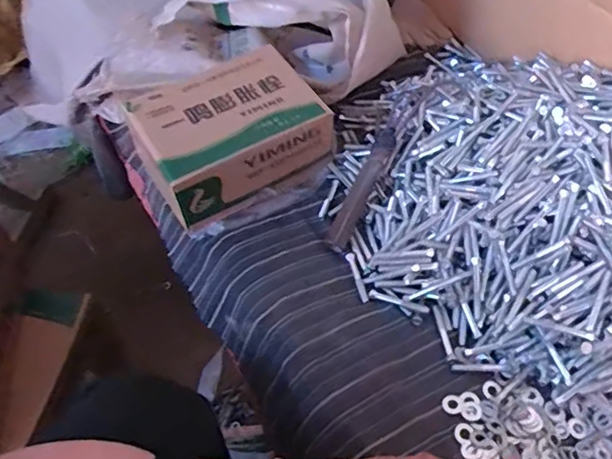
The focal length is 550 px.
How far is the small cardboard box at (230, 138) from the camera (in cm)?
57.2
